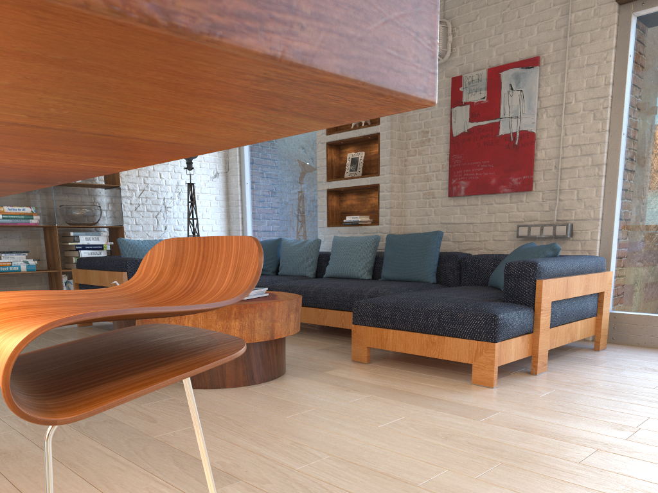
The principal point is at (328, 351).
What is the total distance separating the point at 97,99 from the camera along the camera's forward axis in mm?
348

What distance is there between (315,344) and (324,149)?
2.37 meters

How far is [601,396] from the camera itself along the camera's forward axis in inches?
107

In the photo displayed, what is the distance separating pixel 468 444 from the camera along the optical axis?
82.8 inches

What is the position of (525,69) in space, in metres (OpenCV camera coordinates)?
(1.46, -2.10, 4.16)

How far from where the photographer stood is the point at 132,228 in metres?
6.24

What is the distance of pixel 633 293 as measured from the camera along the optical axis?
398cm

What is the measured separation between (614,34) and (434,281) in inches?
79.1

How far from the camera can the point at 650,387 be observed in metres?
2.87

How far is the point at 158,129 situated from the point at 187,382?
552 mm

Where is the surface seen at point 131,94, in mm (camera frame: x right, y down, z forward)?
(-119, -155, 339)

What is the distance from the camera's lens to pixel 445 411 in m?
2.52

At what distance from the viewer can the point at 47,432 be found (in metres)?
0.64

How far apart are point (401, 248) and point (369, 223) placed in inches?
38.3

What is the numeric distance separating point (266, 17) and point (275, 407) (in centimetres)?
238

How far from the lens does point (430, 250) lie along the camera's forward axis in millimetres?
4345

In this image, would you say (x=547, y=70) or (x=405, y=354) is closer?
(x=405, y=354)

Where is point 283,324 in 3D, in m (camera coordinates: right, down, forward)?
(-0.24, -0.14, 3.02)

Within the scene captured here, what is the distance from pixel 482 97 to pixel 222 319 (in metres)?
3.01

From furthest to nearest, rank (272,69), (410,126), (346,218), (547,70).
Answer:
1. (346,218)
2. (410,126)
3. (547,70)
4. (272,69)

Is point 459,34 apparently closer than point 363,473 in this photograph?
No

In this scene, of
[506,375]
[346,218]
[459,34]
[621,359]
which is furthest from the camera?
[346,218]

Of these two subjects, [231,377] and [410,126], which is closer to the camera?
[231,377]
